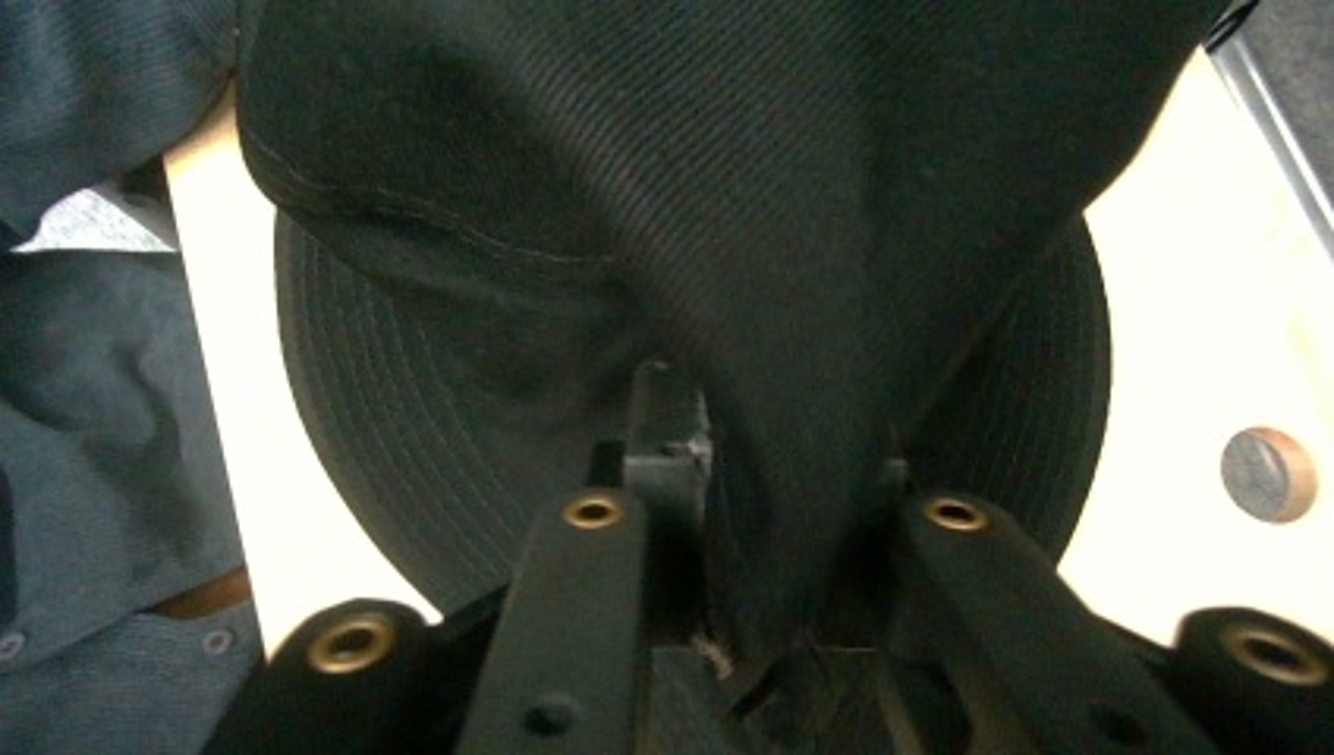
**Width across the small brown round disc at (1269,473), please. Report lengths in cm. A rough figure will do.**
5

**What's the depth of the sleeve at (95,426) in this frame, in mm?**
365

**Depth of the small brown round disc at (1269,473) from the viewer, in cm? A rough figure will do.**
35

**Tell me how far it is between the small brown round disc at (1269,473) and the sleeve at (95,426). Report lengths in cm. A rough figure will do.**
62

